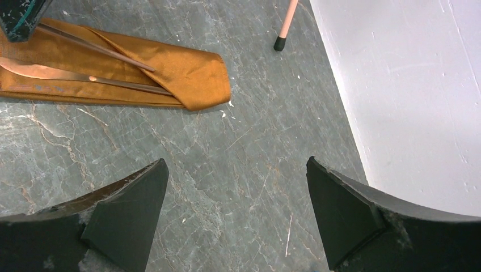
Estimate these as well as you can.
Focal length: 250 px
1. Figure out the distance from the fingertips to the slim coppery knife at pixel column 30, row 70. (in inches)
8.6 in.
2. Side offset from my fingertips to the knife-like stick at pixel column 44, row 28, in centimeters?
18.6 cm left.
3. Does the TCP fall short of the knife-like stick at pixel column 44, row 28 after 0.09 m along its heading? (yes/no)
Yes.
